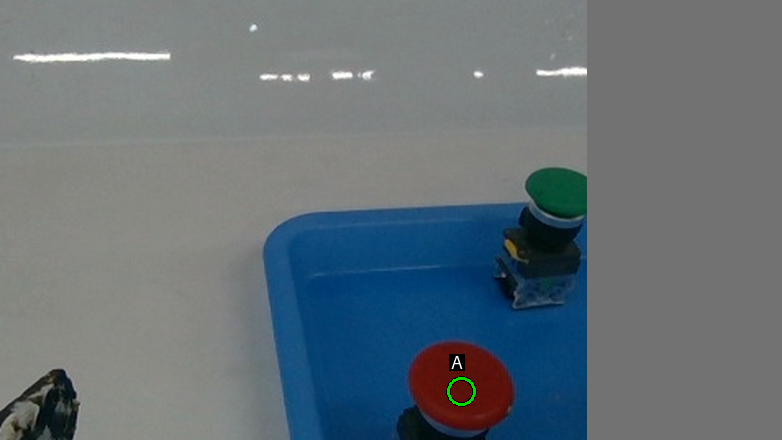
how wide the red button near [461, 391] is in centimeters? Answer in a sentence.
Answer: To fit around the red button near [461, 391], the fingers should spread 3.8cm.
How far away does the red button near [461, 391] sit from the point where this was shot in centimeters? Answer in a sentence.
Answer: The estimated depth of the red button near [461, 391] from the camera is 23.7cm.
